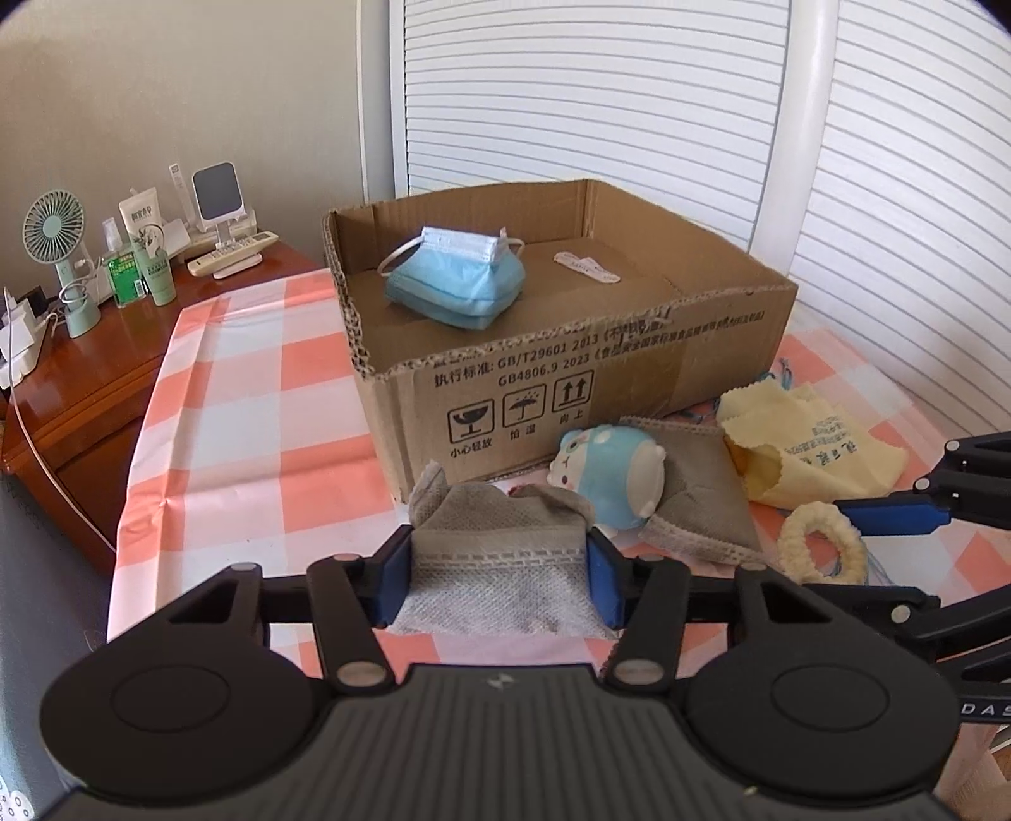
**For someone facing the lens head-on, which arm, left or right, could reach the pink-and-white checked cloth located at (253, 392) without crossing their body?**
right

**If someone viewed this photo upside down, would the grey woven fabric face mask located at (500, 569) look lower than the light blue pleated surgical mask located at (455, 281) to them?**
no

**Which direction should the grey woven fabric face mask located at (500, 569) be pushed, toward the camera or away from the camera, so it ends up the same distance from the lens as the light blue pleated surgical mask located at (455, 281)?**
away from the camera

